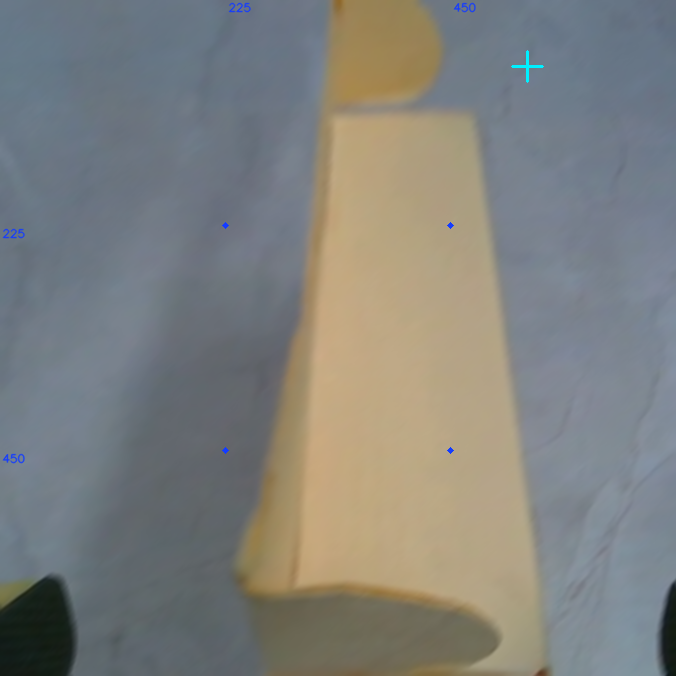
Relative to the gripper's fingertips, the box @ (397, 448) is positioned 0.6 centimetres to the right, 0.8 centimetres up and 3.0 centimetres forward.
